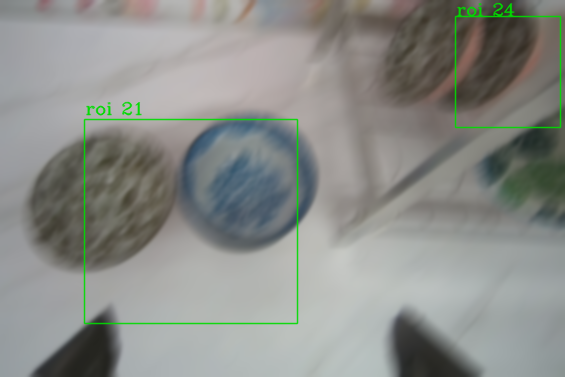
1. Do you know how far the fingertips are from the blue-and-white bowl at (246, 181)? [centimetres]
20.3
